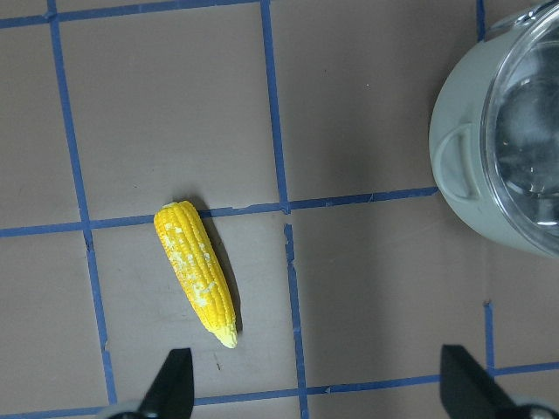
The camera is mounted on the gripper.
1. How far is it, along the gripper's heading, from the fingertips to the lid at (521, 113)?
28.8 cm forward.
2. How far must the jaws travel forward to reach the level of the corn at (179, 227)?
28.5 cm along the approach axis.
3. what's the side-to-side gap from the fingers to the corn at (179, 227)
Roughly 12.7 cm left.
4. Across and up/down, how far is the lid at (521, 113) from where the TCP is pointing?
Slide 24.0 cm right and 12.9 cm up.
5. Give the vertical distance between the gripper's pointing direction and the corn at (179, 227) in the hand-mounted camera view.
Around 0.7 cm up, I think.
